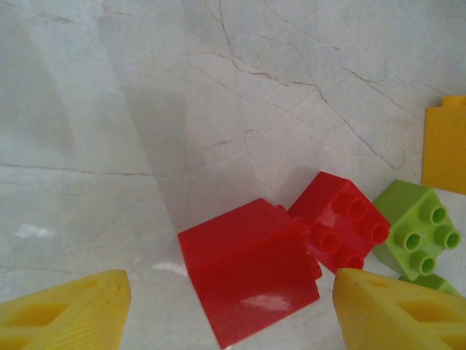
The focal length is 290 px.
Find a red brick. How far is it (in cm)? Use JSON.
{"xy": [247, 270], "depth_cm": 8.9}
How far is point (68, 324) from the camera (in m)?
0.06
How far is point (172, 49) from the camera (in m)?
0.10
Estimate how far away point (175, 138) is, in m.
0.11
